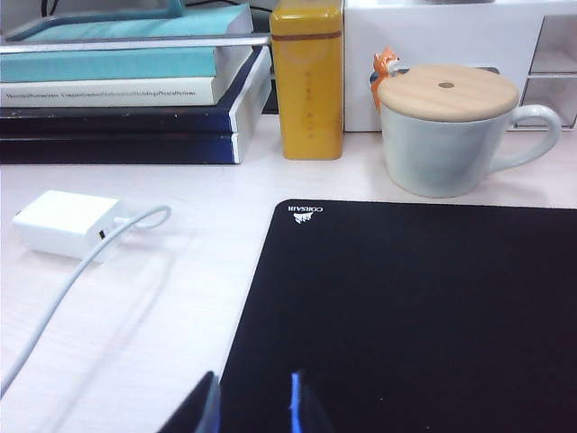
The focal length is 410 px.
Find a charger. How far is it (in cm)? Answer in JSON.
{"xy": [63, 223], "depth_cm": 29.5}
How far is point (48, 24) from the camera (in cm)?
51.3
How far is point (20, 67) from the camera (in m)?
0.42
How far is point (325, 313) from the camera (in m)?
0.25
